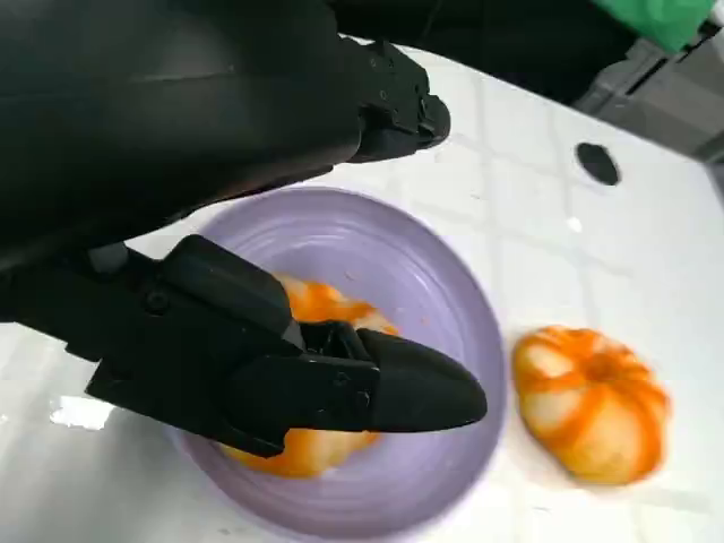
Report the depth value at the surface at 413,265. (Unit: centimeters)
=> 29.4cm
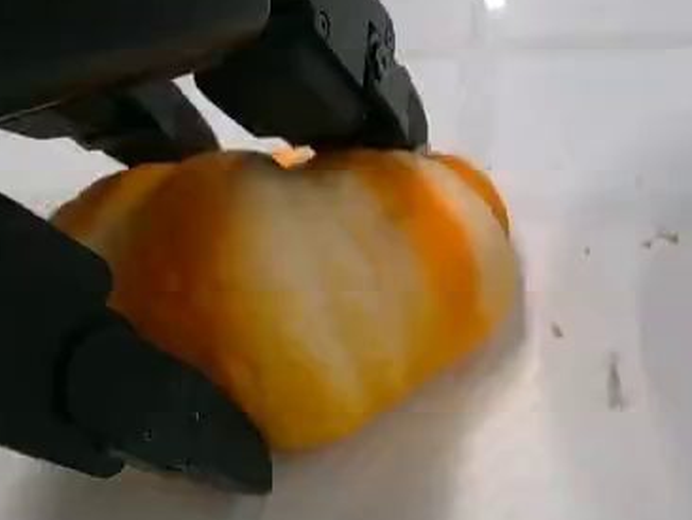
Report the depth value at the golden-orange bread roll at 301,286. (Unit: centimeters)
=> 12.9cm
